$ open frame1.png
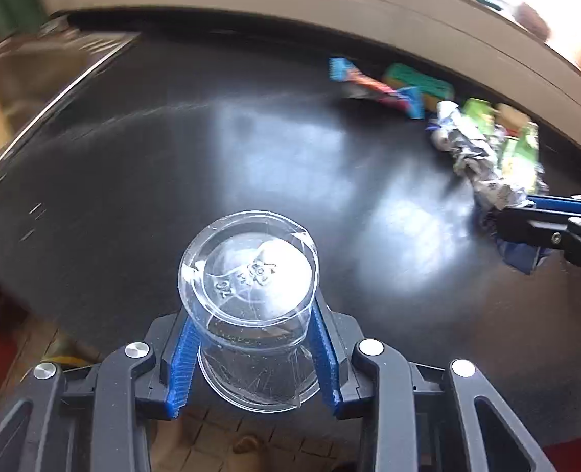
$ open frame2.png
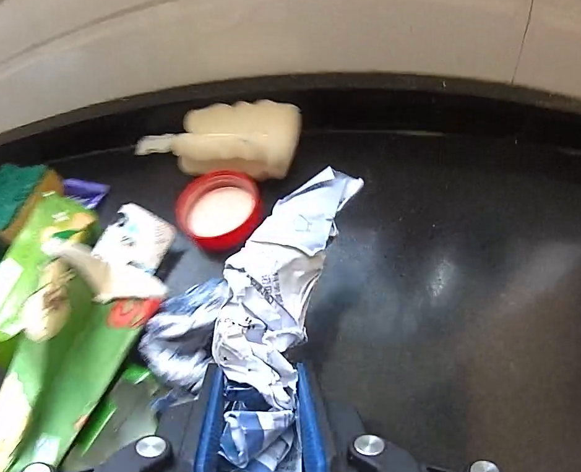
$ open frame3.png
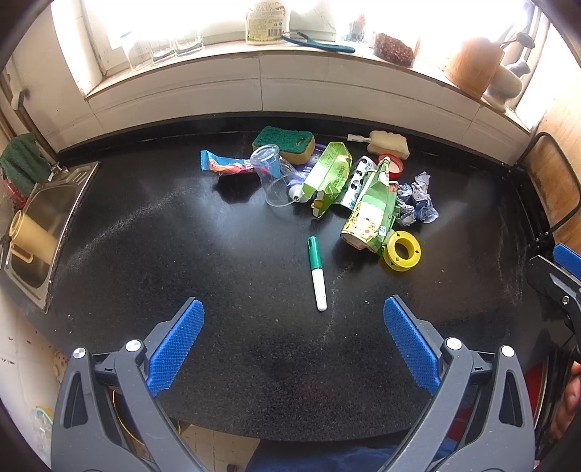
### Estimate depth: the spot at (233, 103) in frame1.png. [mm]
356

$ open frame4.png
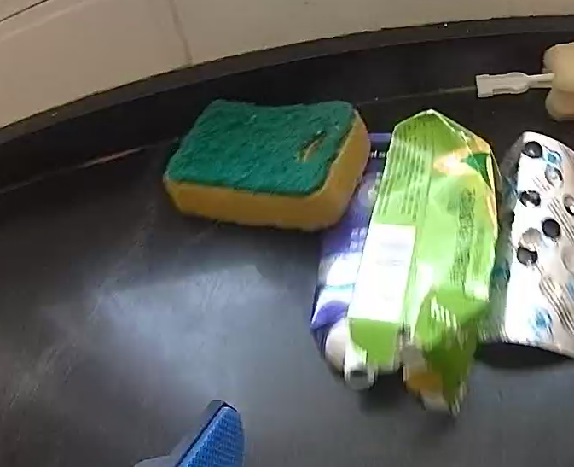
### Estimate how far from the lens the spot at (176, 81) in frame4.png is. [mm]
308

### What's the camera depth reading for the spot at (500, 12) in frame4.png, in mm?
281

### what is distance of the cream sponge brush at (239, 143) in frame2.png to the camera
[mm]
229

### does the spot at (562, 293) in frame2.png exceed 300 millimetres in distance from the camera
no

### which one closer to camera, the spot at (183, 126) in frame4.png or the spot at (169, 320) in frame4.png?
spot at (169, 320) in frame4.png

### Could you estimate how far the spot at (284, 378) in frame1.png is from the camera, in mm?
115

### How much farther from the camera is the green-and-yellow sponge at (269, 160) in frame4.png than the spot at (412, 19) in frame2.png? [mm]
56

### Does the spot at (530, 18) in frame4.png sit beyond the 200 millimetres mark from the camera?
yes

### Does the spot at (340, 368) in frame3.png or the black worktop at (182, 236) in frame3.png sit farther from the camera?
black worktop at (182, 236) in frame3.png

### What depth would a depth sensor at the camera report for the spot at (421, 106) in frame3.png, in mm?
328

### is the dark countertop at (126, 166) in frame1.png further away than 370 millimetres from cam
no

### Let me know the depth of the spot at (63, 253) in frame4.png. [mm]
301

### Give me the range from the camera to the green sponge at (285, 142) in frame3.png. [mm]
358

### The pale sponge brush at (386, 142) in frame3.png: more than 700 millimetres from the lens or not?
no

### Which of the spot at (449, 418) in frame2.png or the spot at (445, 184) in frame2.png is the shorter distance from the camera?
spot at (449, 418) in frame2.png

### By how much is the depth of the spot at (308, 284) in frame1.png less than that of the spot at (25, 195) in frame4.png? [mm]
252

